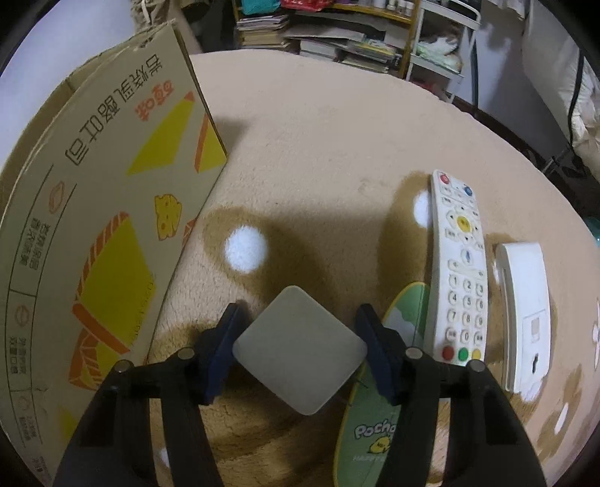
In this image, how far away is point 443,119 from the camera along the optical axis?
0.174m

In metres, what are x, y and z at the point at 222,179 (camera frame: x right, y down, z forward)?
(-0.052, -0.048, 0.148)

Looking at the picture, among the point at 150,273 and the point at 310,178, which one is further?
the point at 310,178

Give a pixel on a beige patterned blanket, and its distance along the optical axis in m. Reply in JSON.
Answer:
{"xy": [319, 123], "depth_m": 0.166}

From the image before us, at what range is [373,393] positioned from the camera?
99 mm

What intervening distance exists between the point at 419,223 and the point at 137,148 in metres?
0.157

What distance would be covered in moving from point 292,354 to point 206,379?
0.039 meters

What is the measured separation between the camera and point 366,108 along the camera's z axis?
0.175m

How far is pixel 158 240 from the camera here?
10.2 centimetres

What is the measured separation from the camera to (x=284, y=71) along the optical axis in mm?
206

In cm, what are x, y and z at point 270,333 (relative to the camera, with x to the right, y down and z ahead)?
(-1.2, 3.6, 9.4)

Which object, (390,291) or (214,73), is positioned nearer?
(390,291)

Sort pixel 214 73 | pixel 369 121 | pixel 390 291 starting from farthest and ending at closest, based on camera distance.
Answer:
1. pixel 214 73
2. pixel 369 121
3. pixel 390 291

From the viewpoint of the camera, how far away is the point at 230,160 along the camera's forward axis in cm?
15.4

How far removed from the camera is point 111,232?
0.228 feet

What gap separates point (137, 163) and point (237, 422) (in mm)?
136

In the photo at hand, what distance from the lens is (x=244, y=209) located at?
139 mm

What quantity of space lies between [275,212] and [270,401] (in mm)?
108
